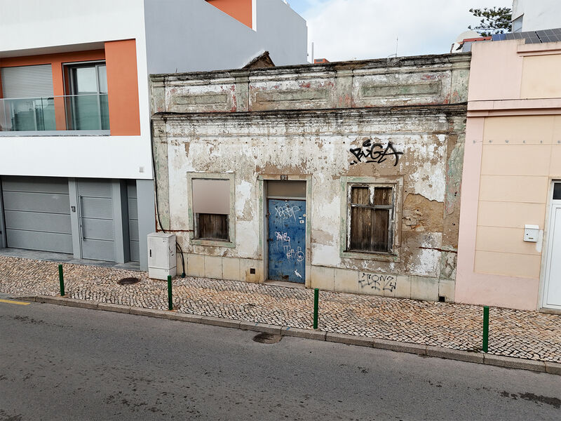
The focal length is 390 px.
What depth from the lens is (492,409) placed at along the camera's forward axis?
521 centimetres

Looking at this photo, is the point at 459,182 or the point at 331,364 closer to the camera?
the point at 331,364

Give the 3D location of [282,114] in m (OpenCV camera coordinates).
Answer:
(0.04, -2.28, 9.41)

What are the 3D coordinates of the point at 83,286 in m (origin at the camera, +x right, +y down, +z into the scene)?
(-4.98, 1.93, 10.01)

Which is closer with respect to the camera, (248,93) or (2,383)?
(2,383)

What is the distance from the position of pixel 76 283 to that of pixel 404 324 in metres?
8.11

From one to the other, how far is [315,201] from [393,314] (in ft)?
10.2

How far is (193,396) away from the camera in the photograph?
543 cm

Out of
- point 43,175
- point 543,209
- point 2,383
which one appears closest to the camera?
point 2,383

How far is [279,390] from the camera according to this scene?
5.62 metres

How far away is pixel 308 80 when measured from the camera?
9281 mm

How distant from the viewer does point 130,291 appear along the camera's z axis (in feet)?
31.8

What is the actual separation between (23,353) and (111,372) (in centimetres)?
184

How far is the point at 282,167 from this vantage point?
9.71 m

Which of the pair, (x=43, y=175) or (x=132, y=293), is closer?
(x=132, y=293)

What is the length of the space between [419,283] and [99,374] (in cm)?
667

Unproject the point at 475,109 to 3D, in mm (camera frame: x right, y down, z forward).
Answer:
(4010, -2066, 8109)

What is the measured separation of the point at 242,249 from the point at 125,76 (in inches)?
224

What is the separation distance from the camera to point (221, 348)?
697 centimetres

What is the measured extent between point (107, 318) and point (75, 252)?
5.36 metres

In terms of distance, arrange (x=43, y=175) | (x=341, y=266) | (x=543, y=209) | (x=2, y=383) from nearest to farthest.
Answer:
(x=2, y=383) < (x=543, y=209) < (x=341, y=266) < (x=43, y=175)

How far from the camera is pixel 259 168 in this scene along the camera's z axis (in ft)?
32.5

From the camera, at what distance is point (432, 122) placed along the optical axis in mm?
8438
